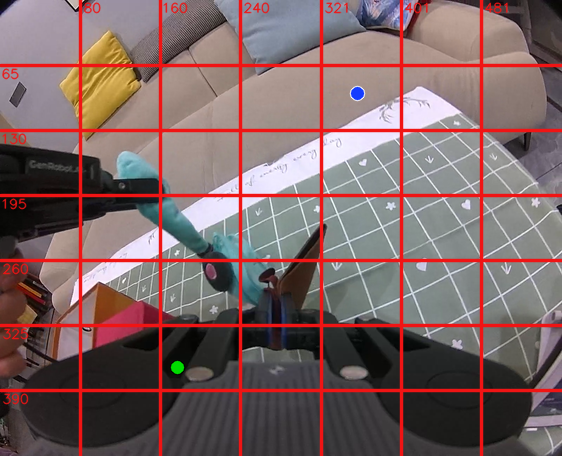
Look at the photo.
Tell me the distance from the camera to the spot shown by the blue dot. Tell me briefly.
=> 51.1cm or so.
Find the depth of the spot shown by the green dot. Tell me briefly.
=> It's about 6.6cm away.
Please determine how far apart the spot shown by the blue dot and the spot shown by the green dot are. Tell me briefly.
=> Roughly 60.9cm.
